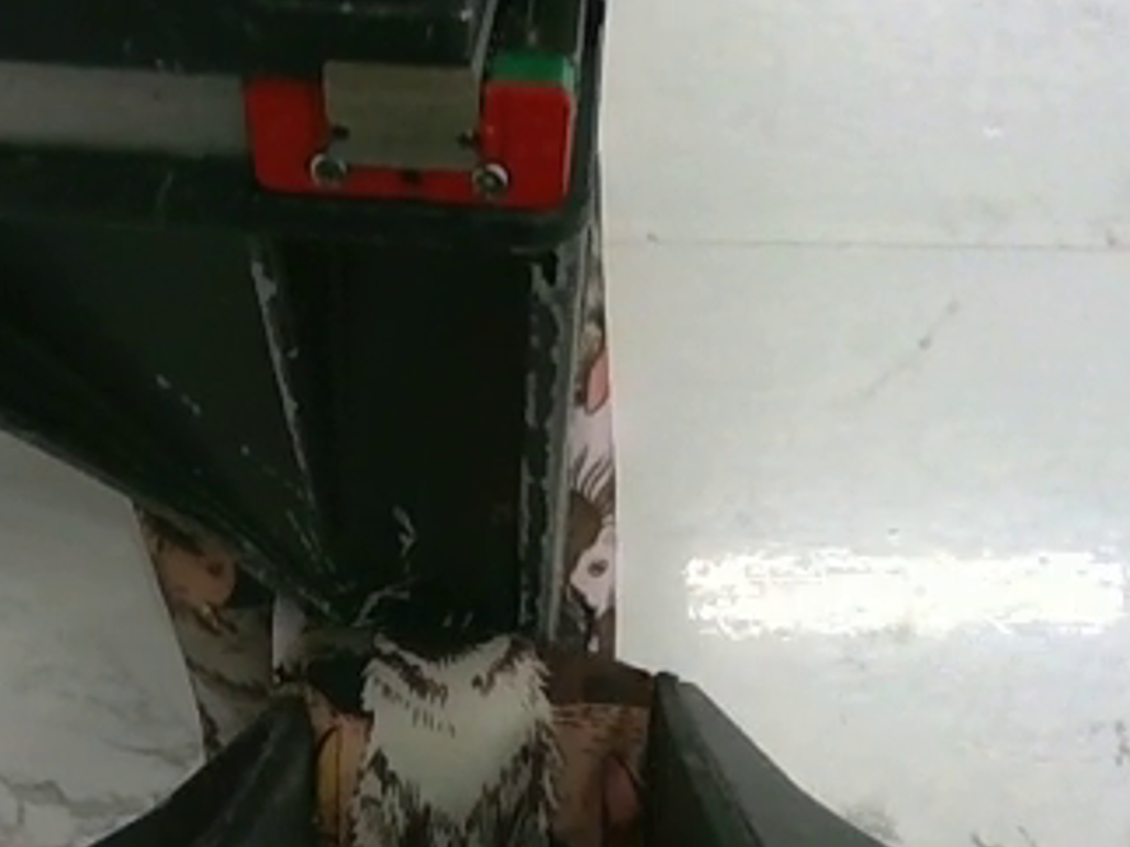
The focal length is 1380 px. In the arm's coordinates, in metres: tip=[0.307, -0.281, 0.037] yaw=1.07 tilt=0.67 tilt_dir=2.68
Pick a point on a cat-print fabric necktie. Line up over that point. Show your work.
Cat-print fabric necktie: pixel (474, 761)
Spot straight below the gripper: (483, 719)
Error right in the image ~ -0.001 m
Error up in the image ~ 0.000 m
Image right, in the arm's axes = (cos(yaw), sin(yaw)) = (cos(1.07), sin(1.07)) = (0.480, 0.877)
Image up, in the arm's axes = (-sin(yaw), cos(yaw)) = (-0.877, 0.480)
Move = error right * image right + error up * image up = -0.001 * (0.480, 0.877) + 0.000 * (-0.877, 0.480) = (0.000, -0.001) m
Target = tip + move = (0.307, -0.281) + (0.000, -0.001) = (0.307, -0.282) m
Length of the move = sqrt(0.000**2 + (-0.001)**2) = 0.001 m
Already lined up (within 0.02 m)? 0.001 < 0.02, so yes
